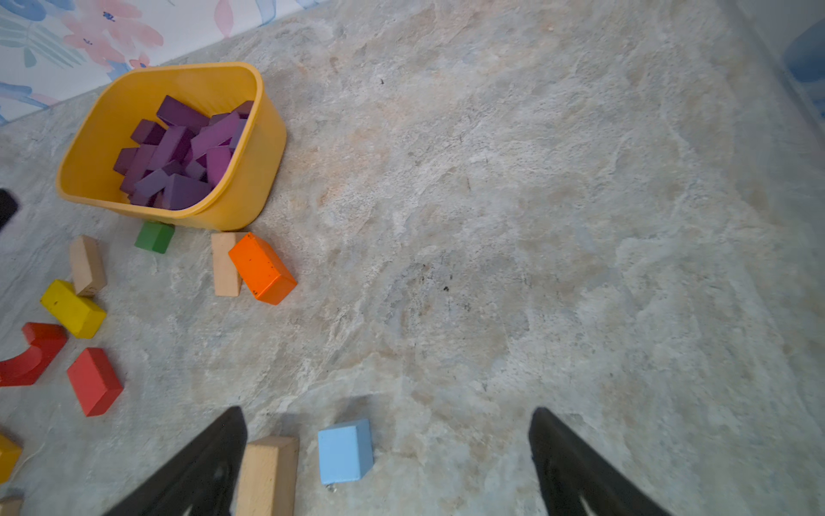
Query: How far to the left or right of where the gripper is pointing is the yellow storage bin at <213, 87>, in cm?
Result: left: 21.6 cm
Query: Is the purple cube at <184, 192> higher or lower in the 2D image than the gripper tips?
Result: higher
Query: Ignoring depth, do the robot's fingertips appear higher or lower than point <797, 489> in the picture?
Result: higher
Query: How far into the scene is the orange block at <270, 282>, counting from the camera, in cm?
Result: ~27.5 cm
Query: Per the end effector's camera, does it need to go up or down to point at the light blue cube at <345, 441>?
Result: down
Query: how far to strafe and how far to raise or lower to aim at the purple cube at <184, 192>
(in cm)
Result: left: 23.4 cm / up: 0.5 cm
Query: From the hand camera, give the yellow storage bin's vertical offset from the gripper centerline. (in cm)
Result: up: 10.3 cm
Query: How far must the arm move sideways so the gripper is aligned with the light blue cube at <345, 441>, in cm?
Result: left: 3.8 cm
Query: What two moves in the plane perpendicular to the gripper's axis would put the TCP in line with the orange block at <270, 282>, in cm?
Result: left: 11.8 cm / down: 5.4 cm
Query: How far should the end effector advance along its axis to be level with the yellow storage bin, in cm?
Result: ~32.4 cm
